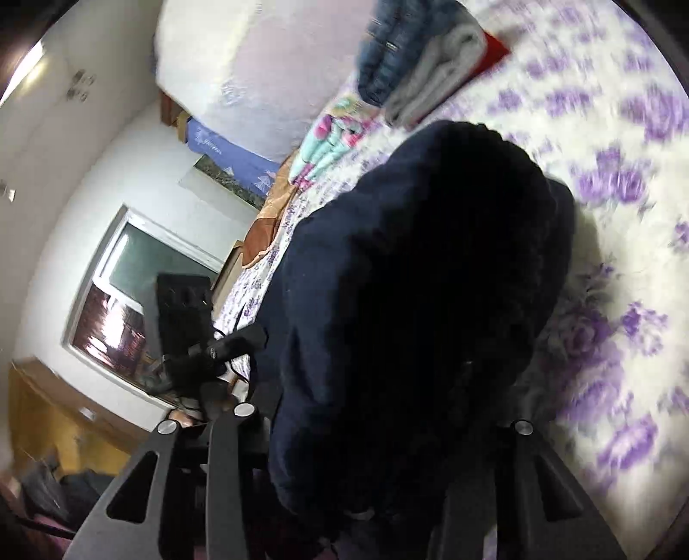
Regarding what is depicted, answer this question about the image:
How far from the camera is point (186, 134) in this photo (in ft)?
4.839

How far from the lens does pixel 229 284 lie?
1.733 m

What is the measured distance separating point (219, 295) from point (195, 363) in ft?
5.591

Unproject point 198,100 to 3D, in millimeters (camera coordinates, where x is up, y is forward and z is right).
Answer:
(987, 927, -756)

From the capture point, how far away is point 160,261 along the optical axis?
5.400ft

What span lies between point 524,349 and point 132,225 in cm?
227.0

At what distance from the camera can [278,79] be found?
781mm

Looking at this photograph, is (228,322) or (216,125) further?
(216,125)

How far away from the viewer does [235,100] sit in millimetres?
911

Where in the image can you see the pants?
(413, 301)

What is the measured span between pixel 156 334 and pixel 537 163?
12.04 inches

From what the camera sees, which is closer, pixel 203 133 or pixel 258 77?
pixel 258 77

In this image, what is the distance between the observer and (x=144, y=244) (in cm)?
156.4

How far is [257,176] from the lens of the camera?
5.329ft

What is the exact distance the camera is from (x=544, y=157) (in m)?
0.112

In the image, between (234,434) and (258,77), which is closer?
(234,434)

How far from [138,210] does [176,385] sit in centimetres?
205.2

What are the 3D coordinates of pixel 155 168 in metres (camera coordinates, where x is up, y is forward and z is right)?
(0.965, 1.486, -1.476)
